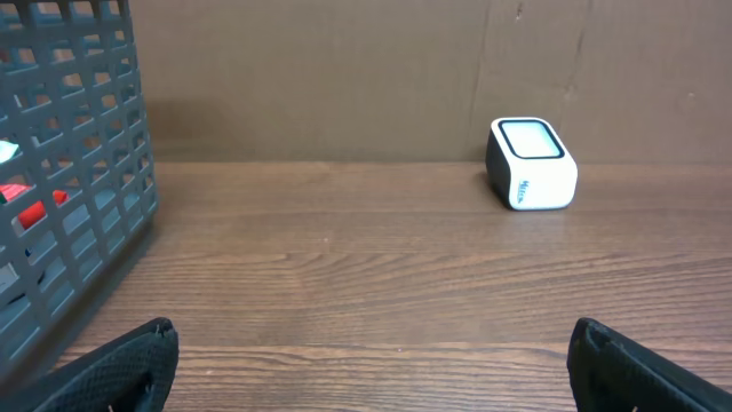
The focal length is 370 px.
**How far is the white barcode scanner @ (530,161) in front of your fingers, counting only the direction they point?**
approximately 363 millimeters

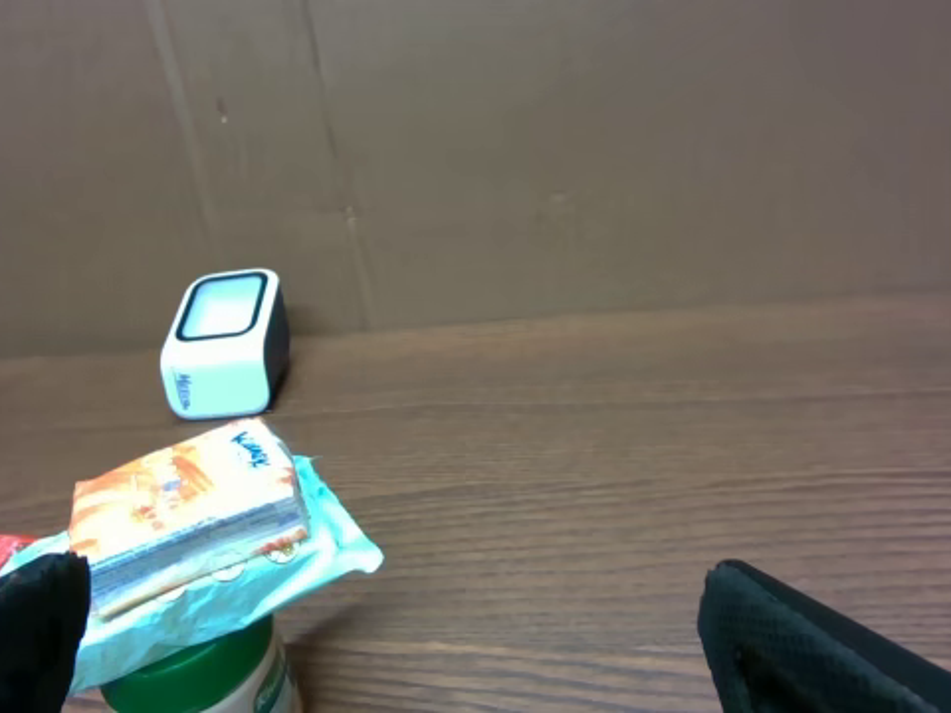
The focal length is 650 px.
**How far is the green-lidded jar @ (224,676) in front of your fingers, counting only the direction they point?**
approximately 82 millimeters

